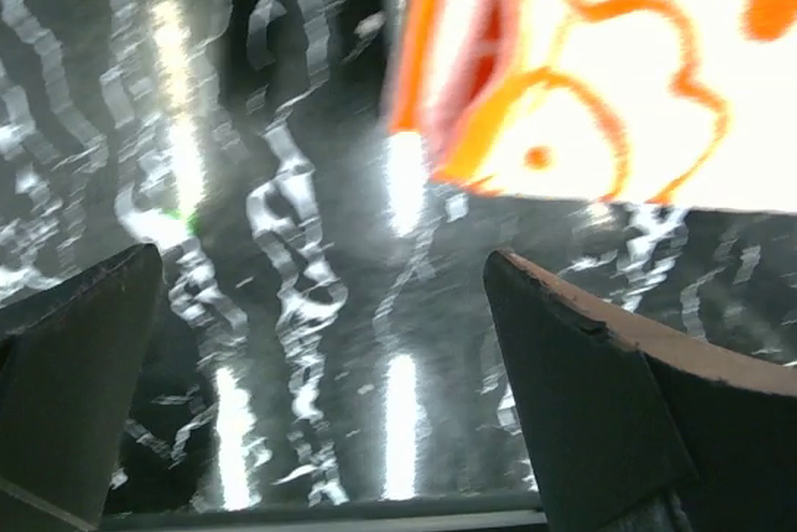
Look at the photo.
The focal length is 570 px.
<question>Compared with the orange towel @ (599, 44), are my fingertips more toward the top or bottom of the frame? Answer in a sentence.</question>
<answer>The fingertips are nearer the bottom of the frame than the orange towel @ (599, 44).</answer>
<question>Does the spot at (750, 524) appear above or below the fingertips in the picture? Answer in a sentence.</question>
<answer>The spot at (750, 524) appears below the fingertips in the picture.</answer>
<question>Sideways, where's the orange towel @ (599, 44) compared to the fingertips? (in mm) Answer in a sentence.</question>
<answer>The left/right gap between the gripper fingers and the orange towel @ (599, 44) measures 99 mm right.</answer>
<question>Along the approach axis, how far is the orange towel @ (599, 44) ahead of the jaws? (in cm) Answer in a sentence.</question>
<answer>Counting only the direction the gripper points, the orange towel @ (599, 44) is ahead of the jaw tips by 9.2 cm.</answer>
